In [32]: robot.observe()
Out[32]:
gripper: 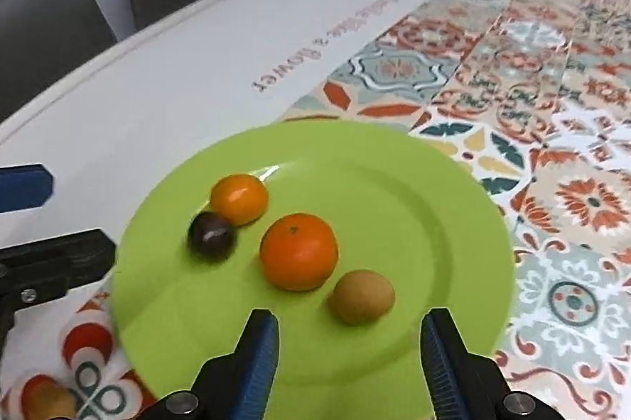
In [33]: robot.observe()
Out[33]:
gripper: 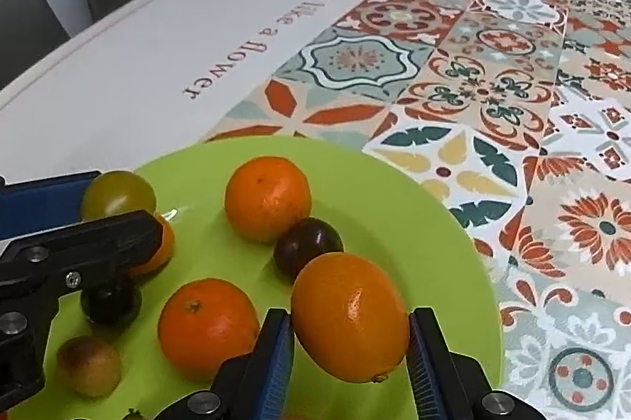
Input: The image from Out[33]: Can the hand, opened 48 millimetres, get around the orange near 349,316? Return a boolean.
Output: true
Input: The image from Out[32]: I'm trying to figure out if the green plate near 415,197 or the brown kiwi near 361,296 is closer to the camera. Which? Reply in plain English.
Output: The brown kiwi sits closer.
